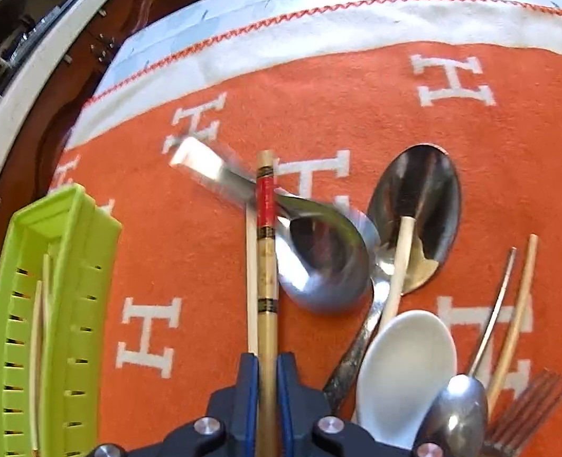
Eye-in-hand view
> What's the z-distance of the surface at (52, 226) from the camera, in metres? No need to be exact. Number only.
0.22
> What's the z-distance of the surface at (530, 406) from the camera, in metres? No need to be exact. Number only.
0.09
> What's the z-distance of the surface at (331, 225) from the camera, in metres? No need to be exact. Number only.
0.14
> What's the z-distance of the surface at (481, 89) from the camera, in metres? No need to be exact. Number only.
0.15
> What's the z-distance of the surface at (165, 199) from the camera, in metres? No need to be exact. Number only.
0.20
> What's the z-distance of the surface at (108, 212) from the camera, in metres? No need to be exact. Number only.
0.22
